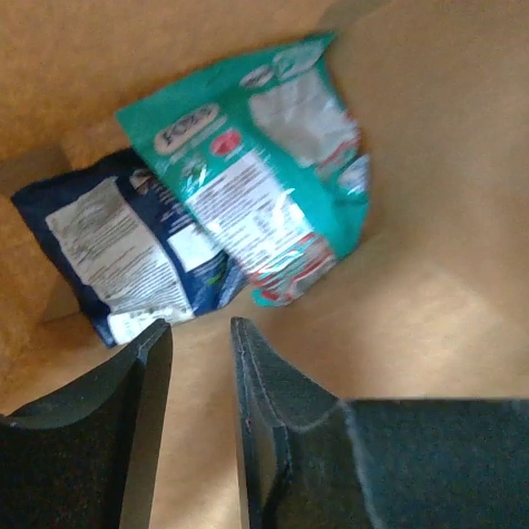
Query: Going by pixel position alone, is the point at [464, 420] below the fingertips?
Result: Yes.
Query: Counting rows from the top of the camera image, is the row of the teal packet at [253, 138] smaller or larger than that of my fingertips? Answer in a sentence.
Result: The row number is smaller for the teal packet at [253, 138].
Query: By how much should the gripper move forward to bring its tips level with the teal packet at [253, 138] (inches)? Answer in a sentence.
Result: Counting only the direction the gripper points, the teal packet at [253, 138] is ahead of the jaw tips by 5.5 in.
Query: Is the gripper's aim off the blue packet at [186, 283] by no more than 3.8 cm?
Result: no
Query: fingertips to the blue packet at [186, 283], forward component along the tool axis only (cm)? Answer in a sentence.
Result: For the fingertips to be even with the blue packet at [186, 283], the arm must advance 9.3 cm.
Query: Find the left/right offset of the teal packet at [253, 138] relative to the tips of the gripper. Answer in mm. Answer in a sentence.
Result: With respect to the gripper tips, the lateral displacement of the teal packet at [253, 138] is 27 mm right.
